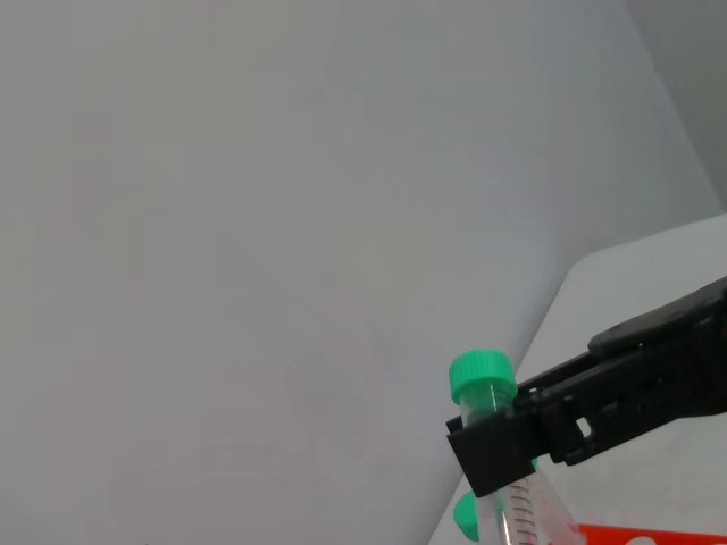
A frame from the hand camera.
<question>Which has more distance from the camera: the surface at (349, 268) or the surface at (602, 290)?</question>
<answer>surface at (602, 290)</answer>
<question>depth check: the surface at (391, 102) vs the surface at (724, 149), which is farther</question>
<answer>surface at (724, 149)</answer>
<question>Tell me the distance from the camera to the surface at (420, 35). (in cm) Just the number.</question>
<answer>59.9</answer>
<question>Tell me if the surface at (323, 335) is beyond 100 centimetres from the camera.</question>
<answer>no</answer>
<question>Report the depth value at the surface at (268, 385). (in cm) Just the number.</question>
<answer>44.4</answer>
